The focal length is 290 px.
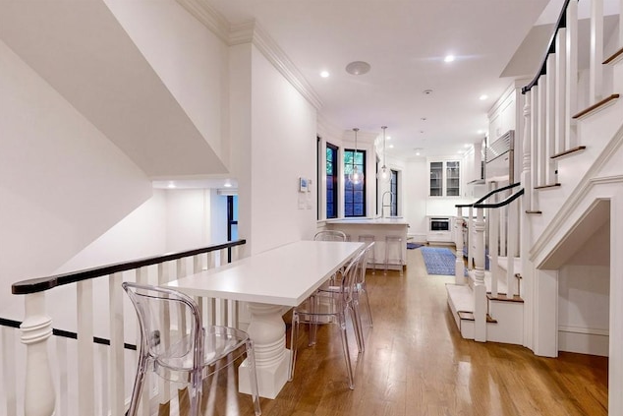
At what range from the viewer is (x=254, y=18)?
7.99ft

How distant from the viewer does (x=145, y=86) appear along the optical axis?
78.6 inches

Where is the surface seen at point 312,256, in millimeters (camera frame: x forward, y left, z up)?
(2500, -13, -422)

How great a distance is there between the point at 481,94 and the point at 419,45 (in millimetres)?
1866

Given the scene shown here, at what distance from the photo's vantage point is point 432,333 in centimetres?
273

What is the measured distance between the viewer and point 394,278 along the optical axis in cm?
476

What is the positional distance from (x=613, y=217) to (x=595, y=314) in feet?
4.74

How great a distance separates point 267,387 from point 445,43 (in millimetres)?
3348

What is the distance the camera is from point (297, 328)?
2480 mm

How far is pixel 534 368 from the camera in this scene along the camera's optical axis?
7.05 feet

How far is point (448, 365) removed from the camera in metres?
2.19

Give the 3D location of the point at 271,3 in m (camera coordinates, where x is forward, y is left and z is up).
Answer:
(2.24, 0.31, 1.61)

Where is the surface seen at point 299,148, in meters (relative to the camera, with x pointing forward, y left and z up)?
(3.70, 0.16, 0.76)

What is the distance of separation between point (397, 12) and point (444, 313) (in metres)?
3.05

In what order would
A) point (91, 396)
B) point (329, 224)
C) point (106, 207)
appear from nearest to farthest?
point (91, 396)
point (106, 207)
point (329, 224)

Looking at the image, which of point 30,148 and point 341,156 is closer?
point 30,148

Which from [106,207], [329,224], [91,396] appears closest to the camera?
[91,396]

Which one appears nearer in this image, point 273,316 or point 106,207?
point 273,316

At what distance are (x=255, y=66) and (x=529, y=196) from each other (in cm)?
269

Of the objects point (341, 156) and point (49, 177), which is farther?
point (341, 156)

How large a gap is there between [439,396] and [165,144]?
2.80 meters

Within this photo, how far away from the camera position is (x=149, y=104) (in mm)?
2119

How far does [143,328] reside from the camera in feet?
4.47
